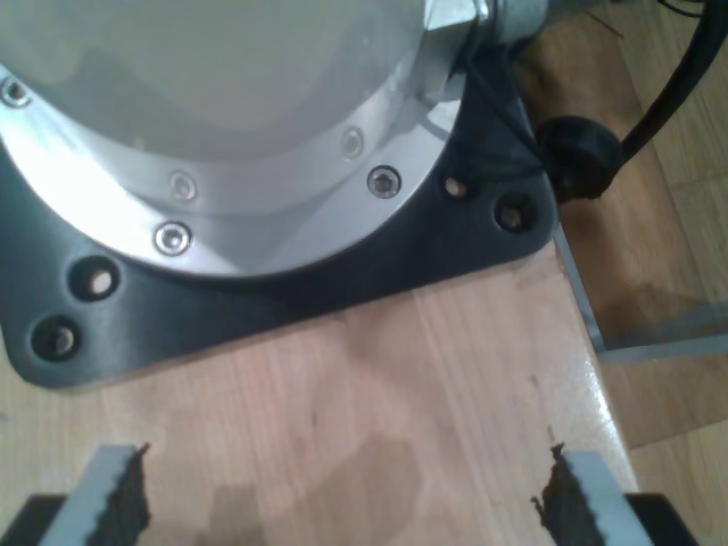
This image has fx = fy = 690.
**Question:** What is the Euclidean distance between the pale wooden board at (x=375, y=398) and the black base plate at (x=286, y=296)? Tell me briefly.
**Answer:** Somewhere around 36 mm.

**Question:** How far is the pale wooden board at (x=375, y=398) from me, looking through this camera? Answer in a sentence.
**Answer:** It's about 186 mm away.

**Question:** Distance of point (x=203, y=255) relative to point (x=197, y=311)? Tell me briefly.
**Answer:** 17 mm or so.

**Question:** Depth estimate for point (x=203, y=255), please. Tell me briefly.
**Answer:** Close to 172 mm.

